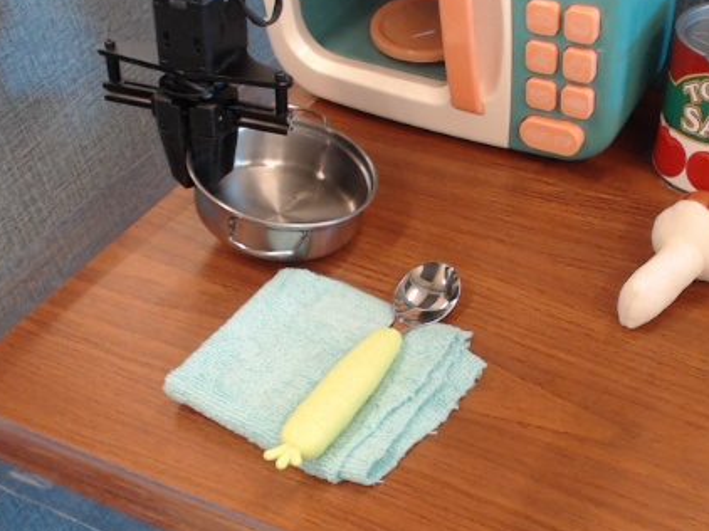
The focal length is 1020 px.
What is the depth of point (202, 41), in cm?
49.4
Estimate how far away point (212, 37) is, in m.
0.496
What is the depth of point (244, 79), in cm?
50.5
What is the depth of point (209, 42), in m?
0.495
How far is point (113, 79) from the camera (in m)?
0.529
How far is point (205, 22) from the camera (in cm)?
48.9
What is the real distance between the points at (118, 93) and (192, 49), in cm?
5.9
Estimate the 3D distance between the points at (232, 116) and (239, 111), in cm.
0.5
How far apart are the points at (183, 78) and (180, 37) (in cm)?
1.9
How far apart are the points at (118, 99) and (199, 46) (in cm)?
6.6
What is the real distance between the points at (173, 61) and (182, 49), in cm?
0.9
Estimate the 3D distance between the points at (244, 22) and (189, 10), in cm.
4.5
